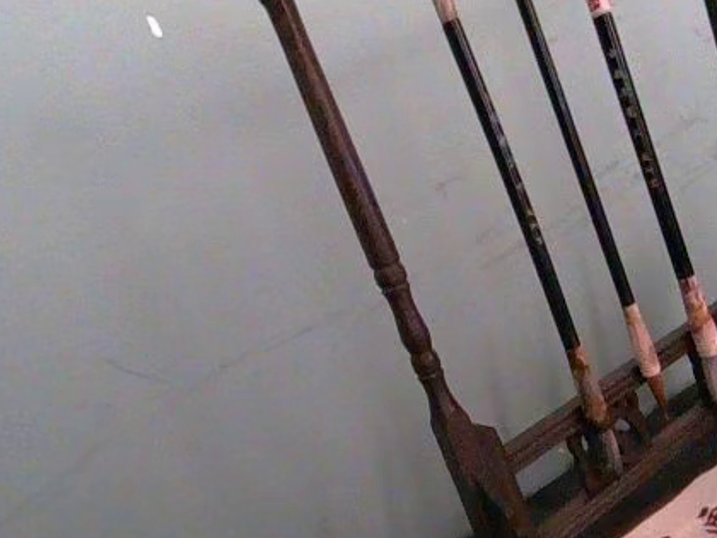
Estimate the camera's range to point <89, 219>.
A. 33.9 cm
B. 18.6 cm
A
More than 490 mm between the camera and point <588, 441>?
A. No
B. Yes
A
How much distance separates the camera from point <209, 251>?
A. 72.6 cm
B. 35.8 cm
B
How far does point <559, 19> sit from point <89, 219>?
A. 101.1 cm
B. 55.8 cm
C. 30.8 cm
C
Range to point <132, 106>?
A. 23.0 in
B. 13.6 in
B
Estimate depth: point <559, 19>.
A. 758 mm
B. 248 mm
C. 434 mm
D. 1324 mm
C
